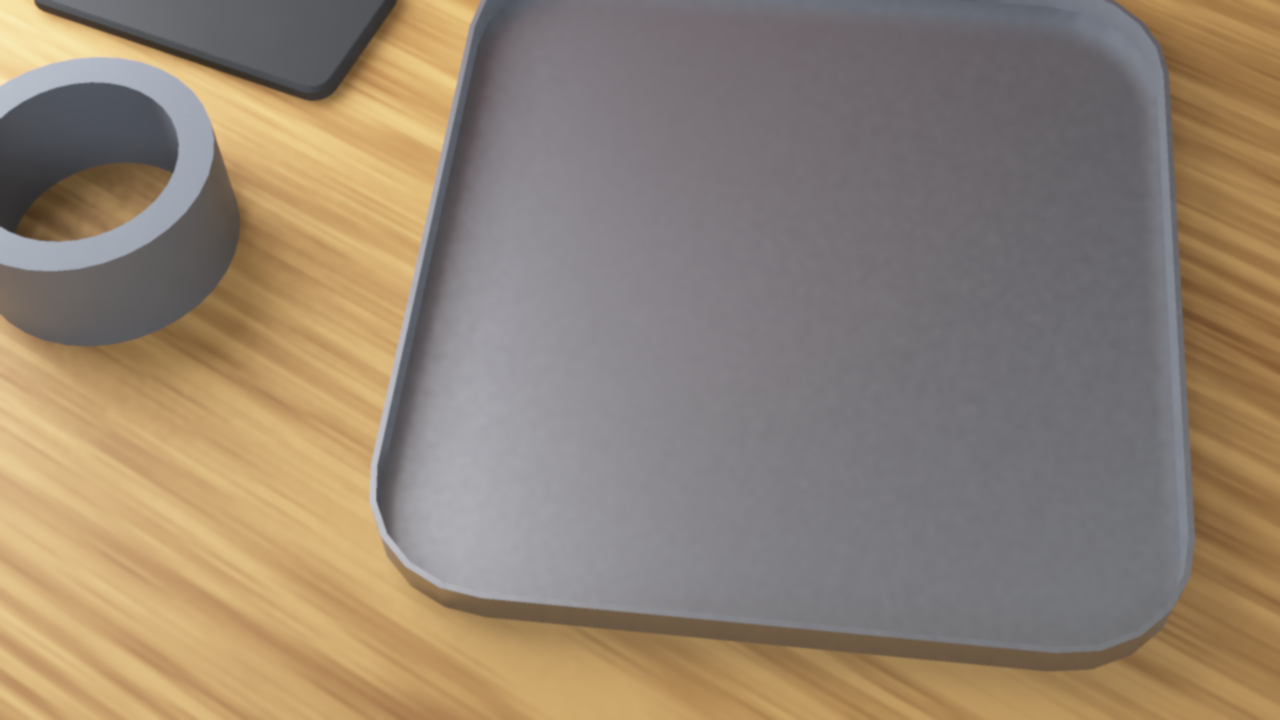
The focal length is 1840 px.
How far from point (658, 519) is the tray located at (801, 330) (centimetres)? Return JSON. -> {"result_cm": 9.6}
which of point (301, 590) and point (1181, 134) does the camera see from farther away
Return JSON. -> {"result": "point (1181, 134)"}
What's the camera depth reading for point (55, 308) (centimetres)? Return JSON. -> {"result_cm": 67.2}
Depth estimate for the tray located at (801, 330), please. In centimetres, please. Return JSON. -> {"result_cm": 68.5}
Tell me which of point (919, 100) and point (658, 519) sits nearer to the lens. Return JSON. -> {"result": "point (658, 519)"}
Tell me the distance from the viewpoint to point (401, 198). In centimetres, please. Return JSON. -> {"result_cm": 72.8}
